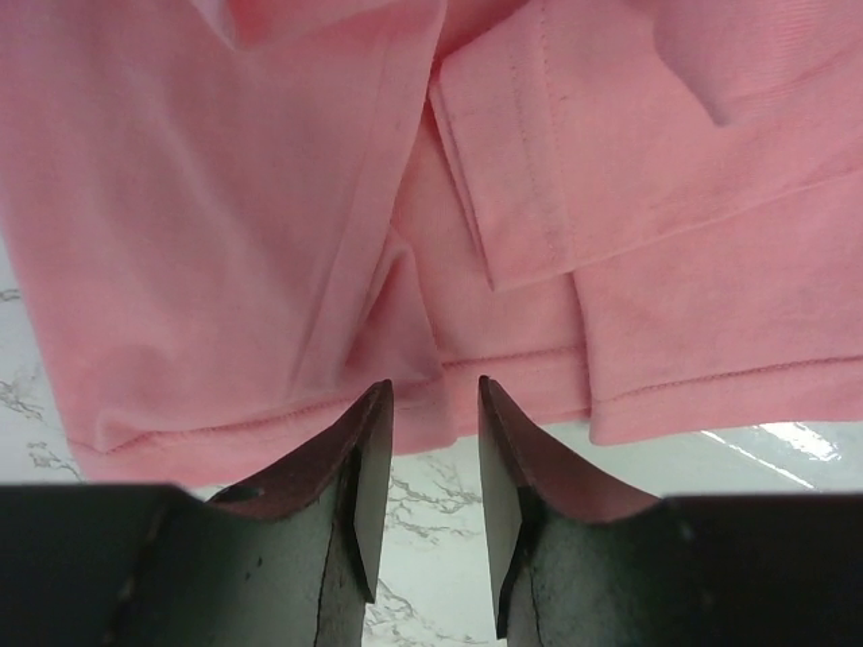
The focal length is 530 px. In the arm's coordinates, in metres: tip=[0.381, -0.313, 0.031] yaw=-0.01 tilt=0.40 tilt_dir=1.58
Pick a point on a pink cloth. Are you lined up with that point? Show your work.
Pink cloth: at (610, 225)
Spot straight below the gripper: (434, 371)
Error right in the picture ≈ 0.049 m
Error up in the picture ≈ 0.042 m
Picture right, in the arm's axes = (cos(yaw), sin(yaw)) = (cos(-0.01), sin(-0.01)) = (1.000, -0.010)
Picture up, in the arm's axes = (-sin(yaw), cos(yaw)) = (0.010, 1.000)
Move = error right × picture right + error up × picture up = 0.049 × (1.000, -0.010) + 0.042 × (0.010, 1.000) = (0.049, 0.042) m
Target = tip + move = (0.381, -0.313) + (0.049, 0.042) = (0.430, -0.271) m
Length of the move = √(0.049² + 0.042²) = 0.065 m
Lined up (within 0.02 m)? 0.065 ≥ 0.02, so no
